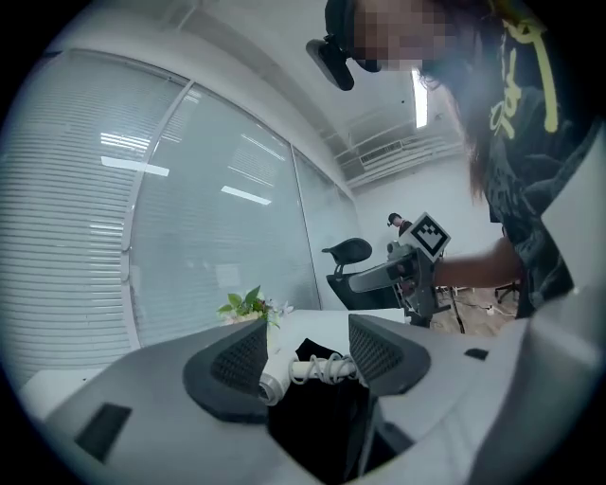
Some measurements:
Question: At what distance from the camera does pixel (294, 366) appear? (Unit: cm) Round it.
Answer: It's 22 cm away.

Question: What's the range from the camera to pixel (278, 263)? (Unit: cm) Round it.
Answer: Its depth is about 85 cm.

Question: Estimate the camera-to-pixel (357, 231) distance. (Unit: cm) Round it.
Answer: That's 267 cm.

